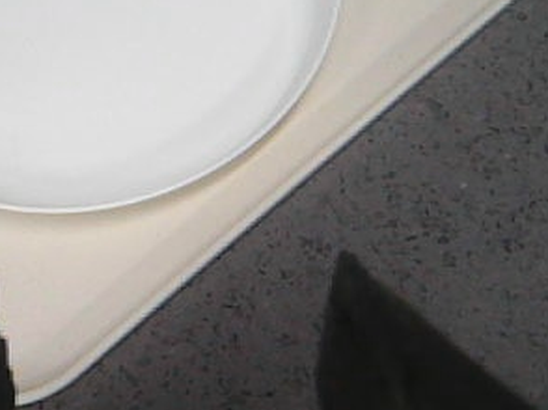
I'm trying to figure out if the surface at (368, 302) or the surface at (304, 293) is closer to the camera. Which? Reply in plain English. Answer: Going with the surface at (368, 302).
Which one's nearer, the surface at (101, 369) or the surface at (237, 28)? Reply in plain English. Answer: Pretty sure it's the surface at (101, 369).
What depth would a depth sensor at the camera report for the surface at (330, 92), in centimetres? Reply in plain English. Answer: Depth: 31.4 centimeters.
